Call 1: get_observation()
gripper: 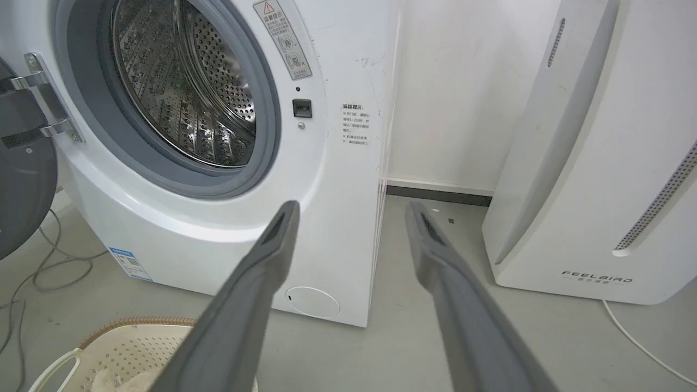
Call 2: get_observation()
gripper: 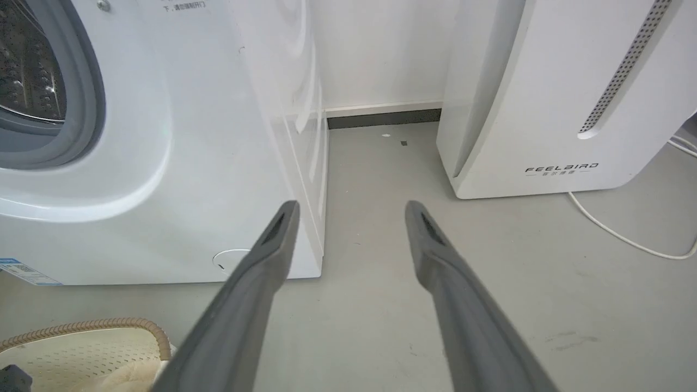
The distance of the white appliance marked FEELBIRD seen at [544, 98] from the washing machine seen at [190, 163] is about 19 inches.
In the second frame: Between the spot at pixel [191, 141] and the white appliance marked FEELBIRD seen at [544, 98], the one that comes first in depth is the spot at pixel [191, 141].
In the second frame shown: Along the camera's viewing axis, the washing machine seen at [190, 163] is 11 inches out.
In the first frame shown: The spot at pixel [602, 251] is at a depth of 20 inches.
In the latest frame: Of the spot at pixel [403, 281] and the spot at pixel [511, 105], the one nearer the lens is the spot at pixel [511, 105].
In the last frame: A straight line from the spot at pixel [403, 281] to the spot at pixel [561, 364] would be 10 inches long.
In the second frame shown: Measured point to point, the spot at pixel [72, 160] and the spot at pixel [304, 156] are 11 inches apart.
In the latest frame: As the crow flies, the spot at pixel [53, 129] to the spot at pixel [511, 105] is 24 inches.
